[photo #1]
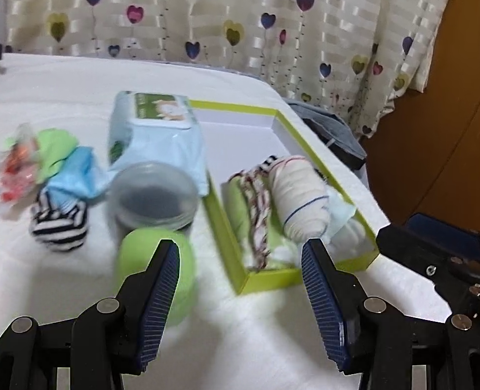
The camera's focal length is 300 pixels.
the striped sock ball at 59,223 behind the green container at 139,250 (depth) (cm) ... 2.7
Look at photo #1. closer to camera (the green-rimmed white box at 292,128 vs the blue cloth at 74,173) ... blue cloth
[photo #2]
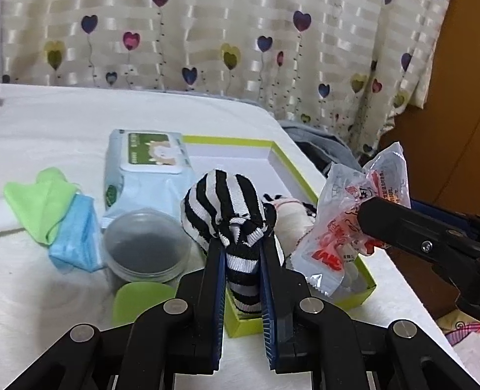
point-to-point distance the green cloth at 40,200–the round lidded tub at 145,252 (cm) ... 12.1
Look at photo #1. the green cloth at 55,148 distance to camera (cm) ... 23.1
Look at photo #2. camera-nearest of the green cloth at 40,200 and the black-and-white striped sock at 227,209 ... black-and-white striped sock
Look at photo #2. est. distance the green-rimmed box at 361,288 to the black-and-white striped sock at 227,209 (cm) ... 22.7
